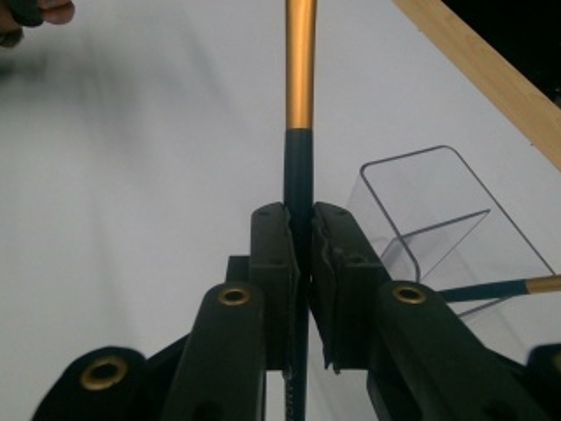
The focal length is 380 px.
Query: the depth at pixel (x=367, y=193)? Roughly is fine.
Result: Estimated at 8 inches.
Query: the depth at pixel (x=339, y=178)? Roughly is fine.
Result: Estimated at 13 inches.
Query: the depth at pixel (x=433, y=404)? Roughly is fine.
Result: Estimated at 2 inches.
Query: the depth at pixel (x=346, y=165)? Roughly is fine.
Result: Estimated at 13 inches.
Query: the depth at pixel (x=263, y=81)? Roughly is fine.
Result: Estimated at 15 inches.
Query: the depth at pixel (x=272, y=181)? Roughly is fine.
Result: Estimated at 13 inches.
